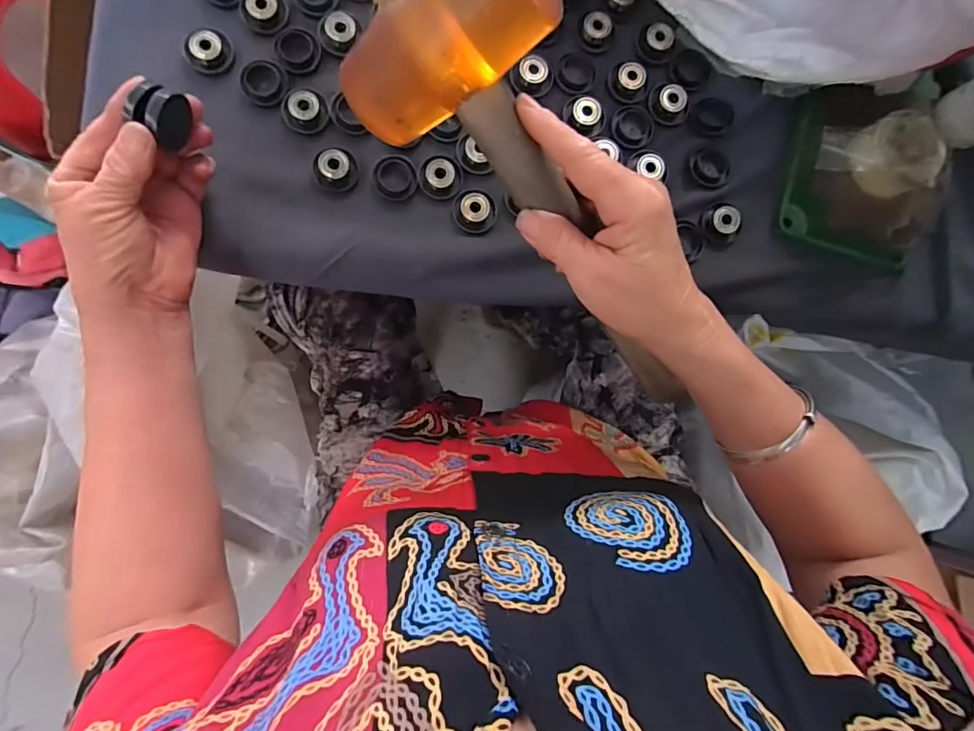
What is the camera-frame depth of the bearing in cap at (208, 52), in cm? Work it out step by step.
Opposite edges: (183, 51), (233, 51)
Physical size across the line of sight ≈ 3.6 cm
Size in pixels = 233 - 183 = 50 px
Focal length ≈ 480 px
Depth = focal length · physical size / size in pixels = 480 · 3.6 / 50 = 34.6 cm
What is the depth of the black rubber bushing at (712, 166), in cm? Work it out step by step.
Opposite edges: (689, 167), (730, 167)
Physical size across the line of sight ≈ 3.2 cm
Size in pixels = 730 - 689 = 41 px
Depth = focal length · physical size / size in pixels = 480 · 3.2 / 41 = 37.5 cm
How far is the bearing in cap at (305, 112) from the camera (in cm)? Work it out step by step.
Opposite edges: (282, 112), (327, 112)
Physical size across the line of sight ≈ 3.3 cm
Size in pixels = 327 - 282 = 45 px
Depth = focal length · physical size / size in pixels = 480 · 3.3 / 45 = 35.2 cm
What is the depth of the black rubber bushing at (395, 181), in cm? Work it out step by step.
Opposite edges: (395, 156), (395, 201)
Physical size across the line of sight ≈ 3.4 cm
Size in pixels = 201 - 156 = 45 px
Depth = focal length · physical size / size in pixels = 480 · 3.4 / 45 = 36.3 cm
